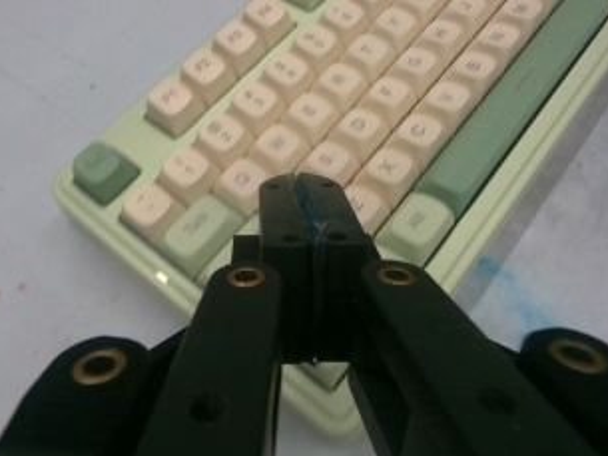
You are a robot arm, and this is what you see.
Would the centre of the photo get closer to the keyboard at (411, 98) if the keyboard at (411, 98) were nudged slightly rightward?
no
Which of the image's two halves, left or right, should you print if you want the ctrl key at (106, 172) out of the print?
right
